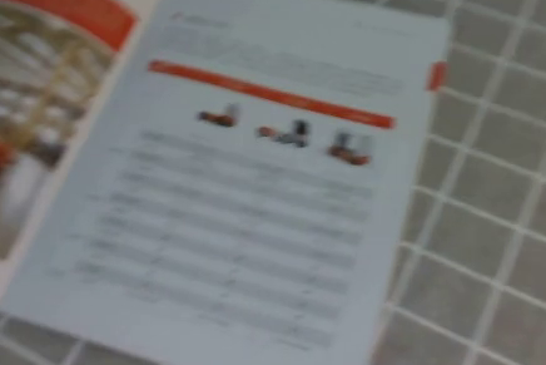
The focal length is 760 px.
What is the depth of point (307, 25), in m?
0.544
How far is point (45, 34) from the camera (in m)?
0.510
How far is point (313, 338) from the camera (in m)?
0.418
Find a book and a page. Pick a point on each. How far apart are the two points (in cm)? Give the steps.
Book: pixel (173, 153), depth: about 48.7 cm
Page: pixel (218, 237), depth: about 45.3 cm
Offset in the image plane: about 6.1 cm
Depth offset = 48.7 - 45.3 = 3.4 cm
Distance = sqrt(offset in the image plane^2 + depth offset^2) = sqrt(6.1^2 + 3.4^2) = 7.0 cm
